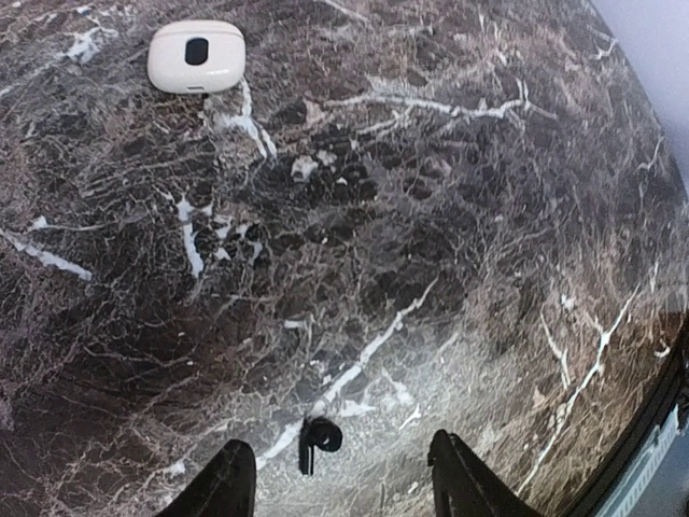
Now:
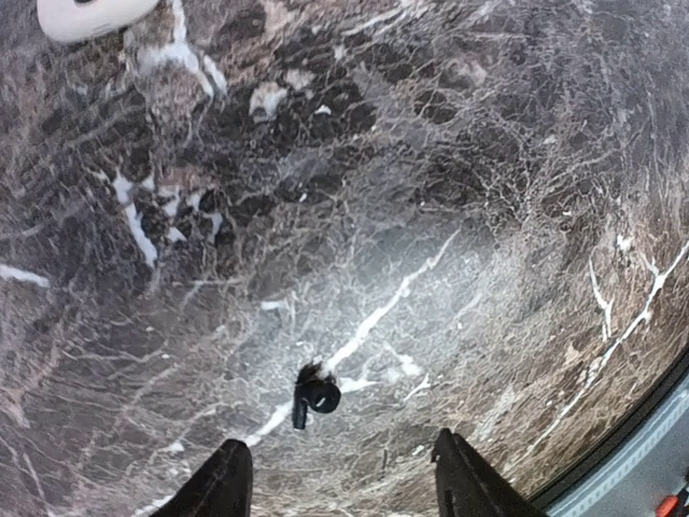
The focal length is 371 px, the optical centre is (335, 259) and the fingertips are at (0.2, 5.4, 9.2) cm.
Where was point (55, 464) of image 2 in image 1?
[29, 481]
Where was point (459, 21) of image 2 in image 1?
[432, 131]
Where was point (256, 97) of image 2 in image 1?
[296, 164]
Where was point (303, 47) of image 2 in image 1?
[330, 136]
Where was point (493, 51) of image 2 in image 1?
[455, 153]
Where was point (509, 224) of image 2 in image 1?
[474, 278]
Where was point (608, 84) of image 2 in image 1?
[540, 179]
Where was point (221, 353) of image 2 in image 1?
[243, 365]
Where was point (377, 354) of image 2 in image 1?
[376, 380]
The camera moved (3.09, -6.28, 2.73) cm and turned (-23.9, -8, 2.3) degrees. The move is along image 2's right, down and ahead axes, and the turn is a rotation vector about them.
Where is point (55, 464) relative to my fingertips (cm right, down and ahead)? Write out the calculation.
In image 1: (29, 481)
Lens distortion: significant, but it mostly cancels in the depth
Corrected for the turn = (29, 481) rotated by (23.9, 8, -2.3) degrees = (144, 303)
Shift in y = 303 - 464 = -161 px
Pixels from centre = 303 - 259 = 44 px
Depth = (focal length * move down - pixels from centre * move ahead) / shift = (371 * (-6.28) - 44 * 2.73) / (-161) = (-2329.88 - 120.12) / (-161) = -2450 / (-161) = 15.2 cm
Right of the camera ~ -16.7 cm
Down from the camera ~ 12.2 cm
From the fingertips = (right, down, depth) - fingertips = (-16.7, 12.2, 15.2) - (0.2, 5.4, 9.2) = (-16.9, 6.8, 6.0) cm
Between the fingers? no
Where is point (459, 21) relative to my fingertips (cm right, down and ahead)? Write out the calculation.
In image 1: (432, 131)
Lens distortion: too large to triangulate
Depth by eye ~ 13.6 cm
Right of the camera ~ 5.6 cm
Down from the camera ~ -10.7 cm
From the fingertips = (right, down, depth) - fingertips = (5.6, -10.7, 13.6) - (0.2, 5.4, 9.2) = (5.4, -16.1, 4.4) cm
Between the fingers? no
